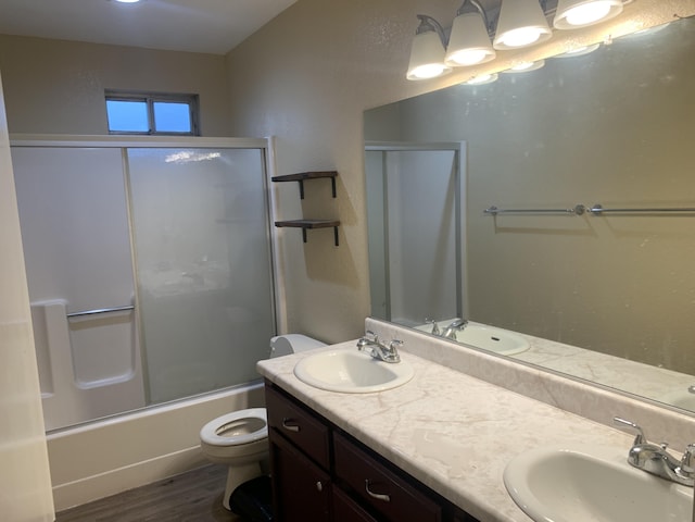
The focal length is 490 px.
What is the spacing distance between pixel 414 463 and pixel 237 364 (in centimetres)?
221

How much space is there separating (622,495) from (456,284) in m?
0.91

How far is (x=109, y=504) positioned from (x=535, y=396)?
2.31 metres

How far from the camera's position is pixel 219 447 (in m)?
2.35

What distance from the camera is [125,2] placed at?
2.53m

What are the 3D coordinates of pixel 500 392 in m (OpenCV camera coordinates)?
(0.50, 0.43, 1.61)

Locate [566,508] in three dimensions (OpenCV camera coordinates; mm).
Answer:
(511, 577, 1148)

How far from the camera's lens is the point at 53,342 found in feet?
10.4

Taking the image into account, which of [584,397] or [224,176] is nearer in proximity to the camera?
[584,397]

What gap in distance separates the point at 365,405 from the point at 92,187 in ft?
8.46

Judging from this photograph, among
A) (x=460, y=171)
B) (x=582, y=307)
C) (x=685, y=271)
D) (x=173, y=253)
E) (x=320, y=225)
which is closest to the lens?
(x=685, y=271)

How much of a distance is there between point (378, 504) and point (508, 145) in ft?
3.86

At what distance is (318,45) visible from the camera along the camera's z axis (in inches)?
98.0

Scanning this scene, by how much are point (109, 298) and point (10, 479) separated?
307cm

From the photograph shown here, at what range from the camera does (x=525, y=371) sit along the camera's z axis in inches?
61.7

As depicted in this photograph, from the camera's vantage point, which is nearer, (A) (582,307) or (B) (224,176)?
(A) (582,307)

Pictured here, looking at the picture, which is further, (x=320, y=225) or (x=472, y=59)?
(x=320, y=225)

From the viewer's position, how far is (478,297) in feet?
5.91

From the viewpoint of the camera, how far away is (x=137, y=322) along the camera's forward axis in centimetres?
297

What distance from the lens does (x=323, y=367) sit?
2.03 m

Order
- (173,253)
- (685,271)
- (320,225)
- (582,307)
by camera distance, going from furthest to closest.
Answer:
(173,253) > (320,225) > (582,307) > (685,271)

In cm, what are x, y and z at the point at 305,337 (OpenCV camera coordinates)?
(-24, 43, 279)

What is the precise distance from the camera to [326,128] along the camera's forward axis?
2.51 meters
